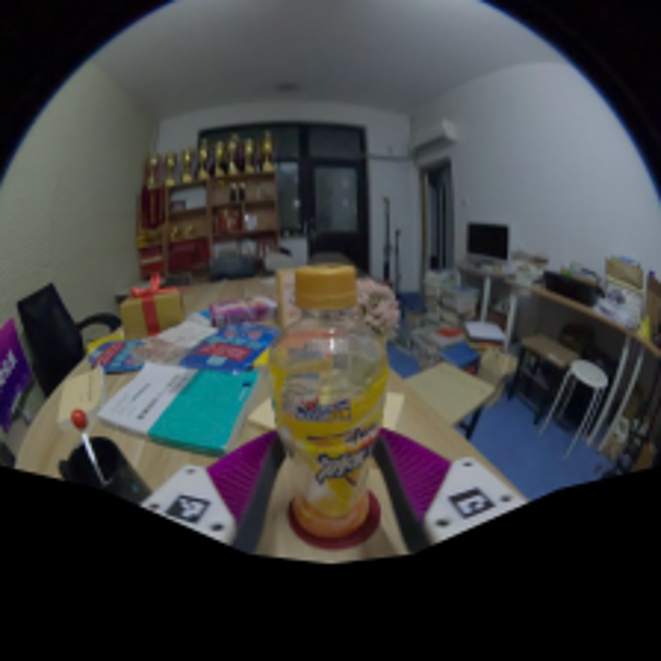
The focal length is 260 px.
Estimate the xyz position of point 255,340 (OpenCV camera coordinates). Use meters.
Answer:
(-0.170, 0.026, 0.565)

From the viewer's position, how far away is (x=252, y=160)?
2542 millimetres

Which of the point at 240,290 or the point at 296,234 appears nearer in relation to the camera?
the point at 240,290

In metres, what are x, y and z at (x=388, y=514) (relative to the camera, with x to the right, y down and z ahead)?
(0.056, 0.183, 0.201)

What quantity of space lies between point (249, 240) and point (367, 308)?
2856mm

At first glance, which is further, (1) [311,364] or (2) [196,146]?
(2) [196,146]

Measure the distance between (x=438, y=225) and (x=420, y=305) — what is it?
3.973ft

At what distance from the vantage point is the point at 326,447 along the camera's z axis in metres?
0.130

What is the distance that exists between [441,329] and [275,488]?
2003 millimetres

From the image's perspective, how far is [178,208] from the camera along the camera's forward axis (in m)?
2.456

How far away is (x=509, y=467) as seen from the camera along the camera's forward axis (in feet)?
3.149

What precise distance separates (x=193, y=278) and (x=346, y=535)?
124.54 inches

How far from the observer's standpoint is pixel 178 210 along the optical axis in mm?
2442

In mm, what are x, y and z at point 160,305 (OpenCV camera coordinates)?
(-487, -69, 622)

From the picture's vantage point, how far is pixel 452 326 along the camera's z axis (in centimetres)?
201.1

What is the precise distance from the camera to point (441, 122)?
2080 mm

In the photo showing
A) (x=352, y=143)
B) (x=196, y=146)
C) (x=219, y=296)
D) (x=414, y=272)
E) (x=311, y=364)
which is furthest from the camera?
(x=414, y=272)

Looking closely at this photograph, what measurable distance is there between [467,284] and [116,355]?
3.085 m

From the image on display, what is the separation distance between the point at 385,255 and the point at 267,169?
2.035 meters

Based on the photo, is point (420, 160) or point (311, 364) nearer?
point (311, 364)

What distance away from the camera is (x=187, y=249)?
102.77 inches

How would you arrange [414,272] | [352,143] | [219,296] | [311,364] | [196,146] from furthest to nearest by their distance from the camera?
1. [414,272]
2. [352,143]
3. [196,146]
4. [219,296]
5. [311,364]

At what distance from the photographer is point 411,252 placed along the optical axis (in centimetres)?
372.0
